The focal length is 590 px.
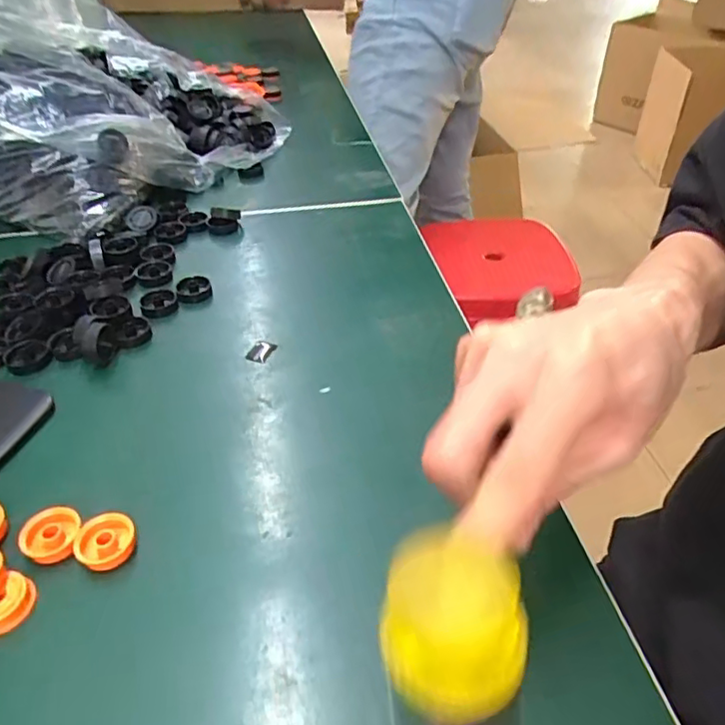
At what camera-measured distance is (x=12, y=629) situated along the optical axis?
248mm

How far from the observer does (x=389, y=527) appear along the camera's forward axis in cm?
28.7

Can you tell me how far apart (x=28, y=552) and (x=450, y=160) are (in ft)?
3.244

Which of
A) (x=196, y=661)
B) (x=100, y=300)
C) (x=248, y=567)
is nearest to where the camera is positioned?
(x=196, y=661)

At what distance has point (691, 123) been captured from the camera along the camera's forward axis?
2039mm

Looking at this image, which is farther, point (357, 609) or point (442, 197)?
point (442, 197)

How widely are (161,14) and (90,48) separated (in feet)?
1.774

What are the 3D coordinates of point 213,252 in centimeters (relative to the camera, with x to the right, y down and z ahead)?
(-12.1, -9.0, 48.1)

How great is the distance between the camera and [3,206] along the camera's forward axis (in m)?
0.498

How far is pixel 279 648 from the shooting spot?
242 mm

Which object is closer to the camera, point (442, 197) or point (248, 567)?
point (248, 567)

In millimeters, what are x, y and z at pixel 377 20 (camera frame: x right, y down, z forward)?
(21, -460, 797)

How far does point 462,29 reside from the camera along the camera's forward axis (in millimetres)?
844

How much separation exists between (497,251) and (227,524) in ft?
2.809

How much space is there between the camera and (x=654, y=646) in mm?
387

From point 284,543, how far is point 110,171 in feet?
1.231

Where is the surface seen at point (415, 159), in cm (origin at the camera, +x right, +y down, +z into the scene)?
(8.7, -33.1, 96.3)

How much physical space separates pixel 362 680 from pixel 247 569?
71 mm

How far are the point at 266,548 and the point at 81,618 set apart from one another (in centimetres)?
8.2

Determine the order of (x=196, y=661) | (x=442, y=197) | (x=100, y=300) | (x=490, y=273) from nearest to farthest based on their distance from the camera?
(x=196, y=661) → (x=100, y=300) → (x=490, y=273) → (x=442, y=197)

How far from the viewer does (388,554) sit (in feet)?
0.906

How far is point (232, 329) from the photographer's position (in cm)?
40.8

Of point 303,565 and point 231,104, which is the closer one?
point 303,565
